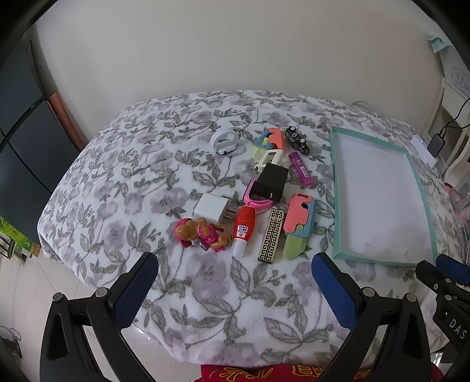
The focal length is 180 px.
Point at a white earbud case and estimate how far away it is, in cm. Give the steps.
Location: (224, 142)
Edges: (218, 154), (229, 127)
Size in pixels = sqrt((229 - 218)**2 + (154 - 127)**2) = 29 px
True size ~ 5.9 cm
Distance from the camera = focal length * true size / size in pixels = 180 * 5.9 / 29 = 36.6 cm
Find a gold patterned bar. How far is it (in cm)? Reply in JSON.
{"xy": [270, 235], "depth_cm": 24.4}
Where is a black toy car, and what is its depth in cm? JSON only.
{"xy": [297, 140], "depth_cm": 33.0}
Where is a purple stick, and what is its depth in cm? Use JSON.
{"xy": [301, 169], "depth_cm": 30.8}
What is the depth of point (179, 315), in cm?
20.6
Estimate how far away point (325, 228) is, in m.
0.253
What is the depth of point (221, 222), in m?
0.269
